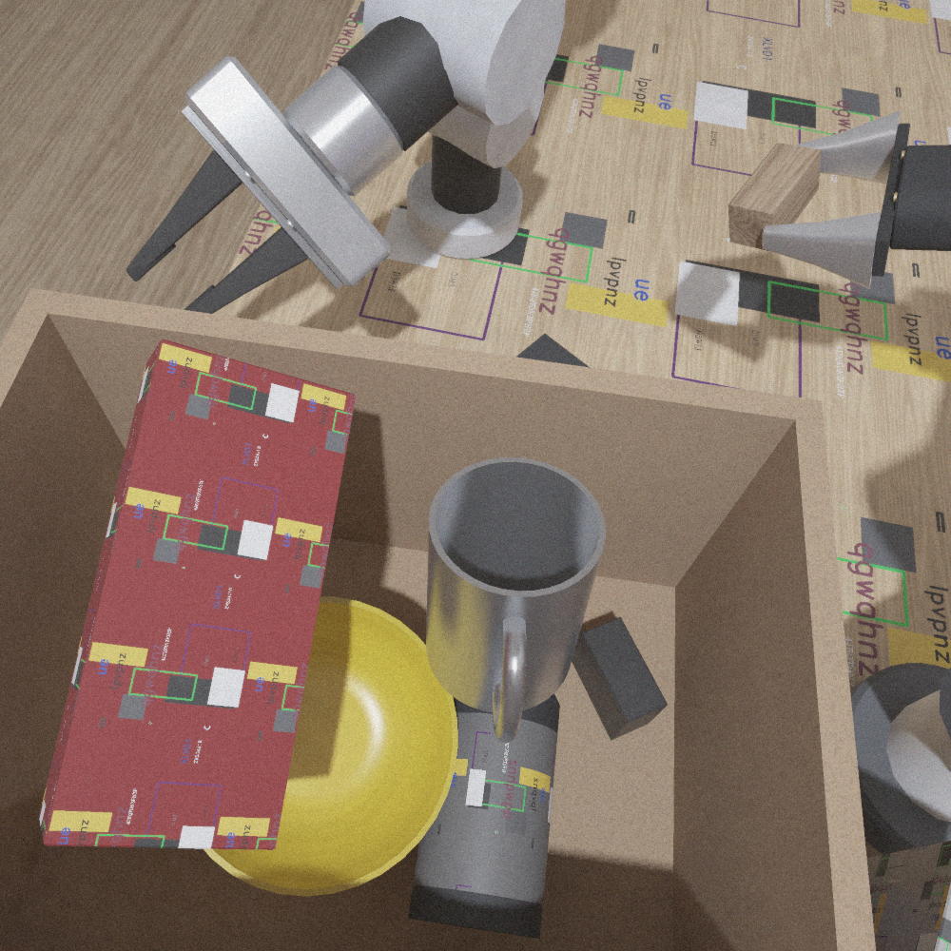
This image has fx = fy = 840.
* **depth reading for the mug located at <513, 550>:** 17.7 inches
* **closer to viewer pixel <709, 618> vs the bottle located at <492, 827>:** the bottle located at <492, 827>
* **closer: the block located at <774, 193> or the box located at <201, 611>:** the box
